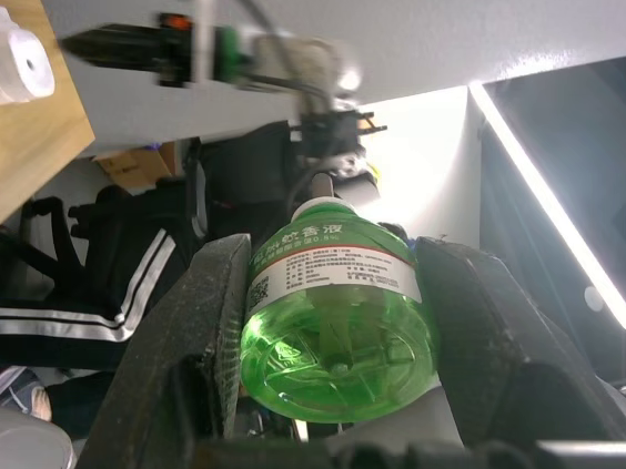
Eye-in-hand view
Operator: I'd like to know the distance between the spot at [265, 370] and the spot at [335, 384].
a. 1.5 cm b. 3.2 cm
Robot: a.
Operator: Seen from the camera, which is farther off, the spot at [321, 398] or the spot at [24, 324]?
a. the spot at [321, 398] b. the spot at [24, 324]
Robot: b.
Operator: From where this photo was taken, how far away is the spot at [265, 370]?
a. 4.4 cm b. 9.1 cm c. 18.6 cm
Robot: b.
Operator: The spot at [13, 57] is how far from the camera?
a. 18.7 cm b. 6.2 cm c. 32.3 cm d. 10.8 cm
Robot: c.
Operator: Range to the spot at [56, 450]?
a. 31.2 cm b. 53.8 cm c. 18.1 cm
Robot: a.
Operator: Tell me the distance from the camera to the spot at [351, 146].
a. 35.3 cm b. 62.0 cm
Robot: a.
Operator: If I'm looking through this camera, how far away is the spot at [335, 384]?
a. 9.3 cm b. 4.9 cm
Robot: a.
